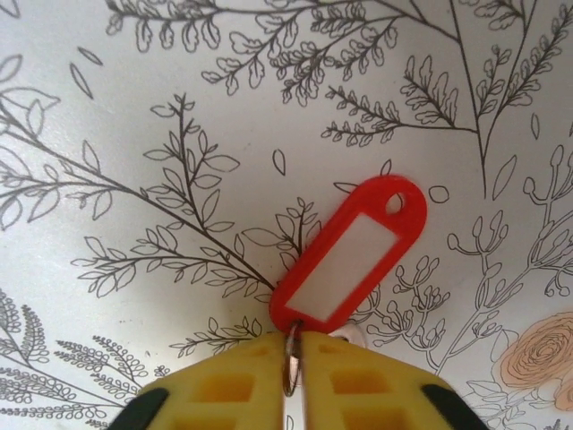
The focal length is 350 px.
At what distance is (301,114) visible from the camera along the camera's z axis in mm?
68

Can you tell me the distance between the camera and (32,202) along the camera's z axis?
0.066m

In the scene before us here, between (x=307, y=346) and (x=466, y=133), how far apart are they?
0.060 m

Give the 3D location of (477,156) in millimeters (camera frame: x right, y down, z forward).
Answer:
(44, -14, 81)

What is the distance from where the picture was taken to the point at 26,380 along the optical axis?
0.085m

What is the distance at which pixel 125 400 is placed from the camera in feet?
0.310

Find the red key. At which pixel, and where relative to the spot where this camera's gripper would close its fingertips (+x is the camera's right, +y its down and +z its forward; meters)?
[351, 255], offset (0.014, -0.026, -0.007)

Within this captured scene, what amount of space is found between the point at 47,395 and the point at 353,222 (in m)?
0.089

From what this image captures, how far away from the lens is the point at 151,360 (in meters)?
0.090

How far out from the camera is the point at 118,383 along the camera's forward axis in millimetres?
91

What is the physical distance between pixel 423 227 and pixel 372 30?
47 mm

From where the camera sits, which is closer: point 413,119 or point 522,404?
point 413,119

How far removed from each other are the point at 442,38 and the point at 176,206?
62mm

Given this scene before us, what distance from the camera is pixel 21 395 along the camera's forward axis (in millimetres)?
87

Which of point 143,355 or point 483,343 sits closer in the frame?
point 143,355

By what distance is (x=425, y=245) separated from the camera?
90 mm

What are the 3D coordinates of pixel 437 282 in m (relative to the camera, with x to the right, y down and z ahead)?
(0.041, 0.019, 0.097)
